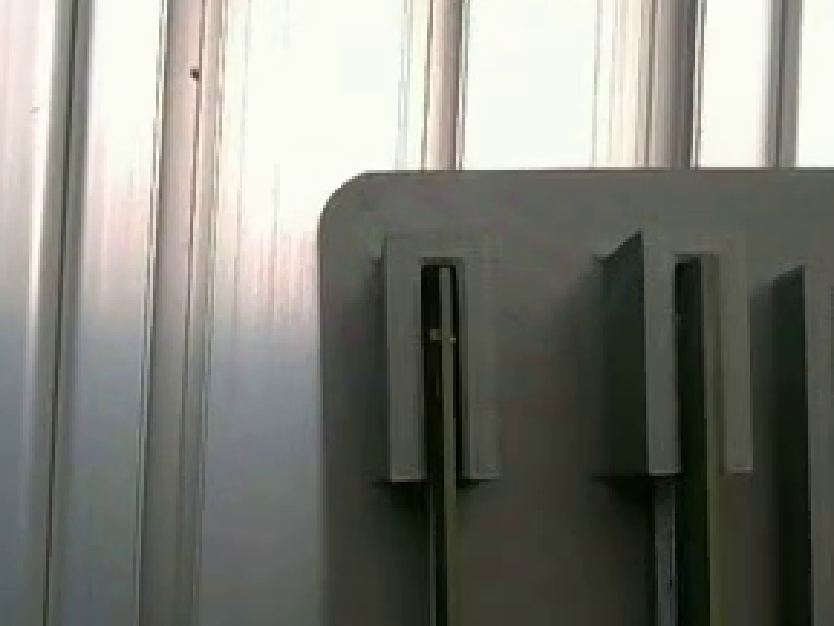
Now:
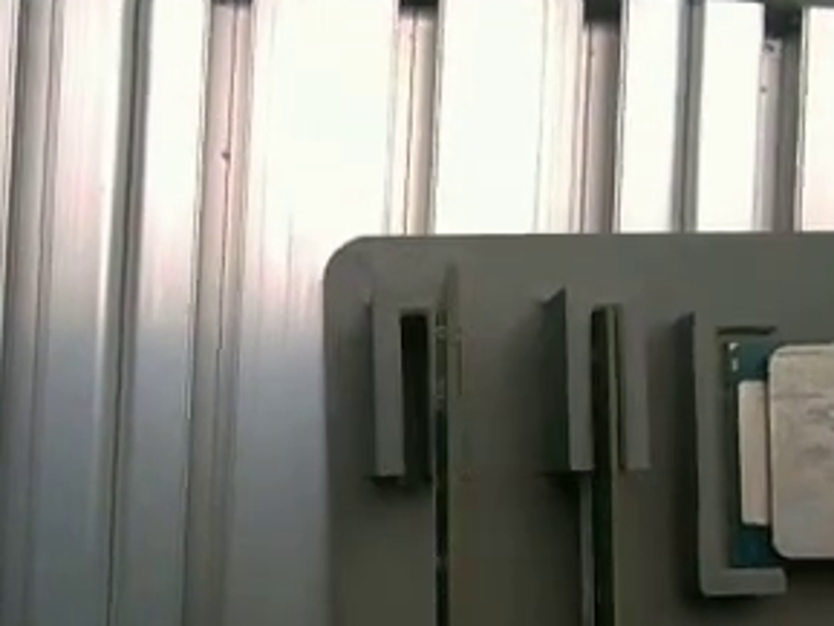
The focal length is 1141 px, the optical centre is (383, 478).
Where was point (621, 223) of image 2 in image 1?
[702, 158]
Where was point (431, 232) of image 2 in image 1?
[459, 168]
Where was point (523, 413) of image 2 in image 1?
[579, 401]
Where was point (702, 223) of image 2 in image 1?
[805, 158]
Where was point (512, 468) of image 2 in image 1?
[564, 472]
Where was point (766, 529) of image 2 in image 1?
out of view
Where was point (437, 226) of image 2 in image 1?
[465, 161]
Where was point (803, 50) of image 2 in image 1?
out of view
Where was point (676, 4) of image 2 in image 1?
out of view
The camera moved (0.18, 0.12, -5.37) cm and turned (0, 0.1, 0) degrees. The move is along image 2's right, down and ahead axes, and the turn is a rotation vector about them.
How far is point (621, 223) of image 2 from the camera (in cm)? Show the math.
In image 1: (702, 158)
Lens distortion: small
Corrected for the turn = (702, 158) rotated by (0, -0.1, 0) degrees = (700, 158)
Parallax in x = 700 − 621 = 79 px
Pixels from centre = 700 − 383 = 317 px
Depth = (focal length × move right − pixels from centre × move ahead) ÷ parallax = (1141 × 0.18 − 317 × (-5.37)) ÷ 79 = (205.38 − (-1702.29)) ÷ 79 = 1907.67 ÷ 79 = 24.1 cm
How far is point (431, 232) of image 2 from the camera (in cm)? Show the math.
In image 1: (459, 168)
Lens distortion: small
Corrected for the turn = (459, 168) rotated by (0, -0.1, 0) degrees = (457, 168)
Parallax in y = 168 − 232 = -64 px
Pixels from centre = 168 − 478 = -310 px
Depth = (focal length × move down − pixels from centre × move ahead) ÷ parallax = (1141 × 0.12 − (-310) × (-5.37)) ÷ (-64) = (136.92 − 1664.7) ÷ (-64) = -1527.78 ÷ (-64) = 23.9 cm
